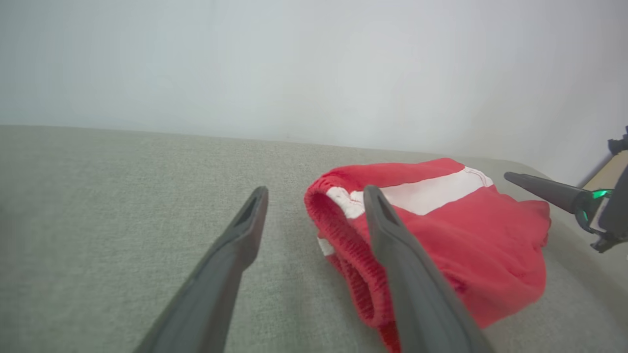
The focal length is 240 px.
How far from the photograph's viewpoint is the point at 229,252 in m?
0.075

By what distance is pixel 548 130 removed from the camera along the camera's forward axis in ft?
2.288

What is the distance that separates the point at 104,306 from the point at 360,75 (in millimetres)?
486

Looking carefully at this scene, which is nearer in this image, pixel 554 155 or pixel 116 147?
pixel 116 147

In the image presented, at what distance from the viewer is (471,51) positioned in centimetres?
48.8

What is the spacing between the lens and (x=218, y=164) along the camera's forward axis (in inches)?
9.78

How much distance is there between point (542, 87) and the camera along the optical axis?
1.943ft

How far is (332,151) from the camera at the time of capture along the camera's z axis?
1.179ft

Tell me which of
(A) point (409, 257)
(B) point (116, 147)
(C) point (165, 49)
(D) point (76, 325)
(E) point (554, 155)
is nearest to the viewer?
(A) point (409, 257)

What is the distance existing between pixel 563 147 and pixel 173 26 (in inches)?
44.61

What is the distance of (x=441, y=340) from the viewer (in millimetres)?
53

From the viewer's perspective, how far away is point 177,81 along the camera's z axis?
0.386 m

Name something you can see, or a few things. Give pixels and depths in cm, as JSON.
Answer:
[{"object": "plain wall", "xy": [314, 64], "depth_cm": 42.7}]

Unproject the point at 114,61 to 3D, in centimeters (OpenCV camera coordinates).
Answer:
(-30.8, -19.4, 34.6)

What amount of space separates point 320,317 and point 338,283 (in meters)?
0.028

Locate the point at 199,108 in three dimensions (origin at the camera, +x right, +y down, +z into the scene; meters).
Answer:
(-0.208, -0.142, 0.420)

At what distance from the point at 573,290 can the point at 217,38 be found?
0.567 meters

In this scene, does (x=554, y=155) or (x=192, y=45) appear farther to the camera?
(x=554, y=155)
